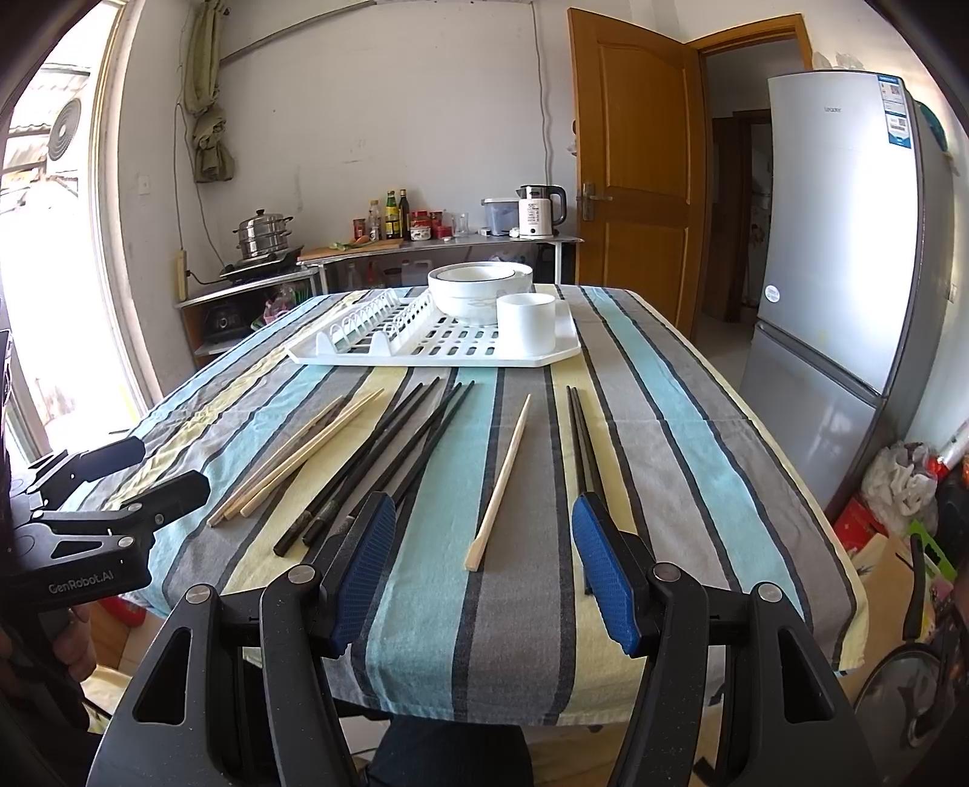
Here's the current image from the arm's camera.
Input: Verify: width of the cup near column 526, row 315 > 1.5 inches? Answer yes or no.
Output: yes
Input: Tell me: the striped cloth or the white dish rack, which is nearer the camera?
Output: the striped cloth
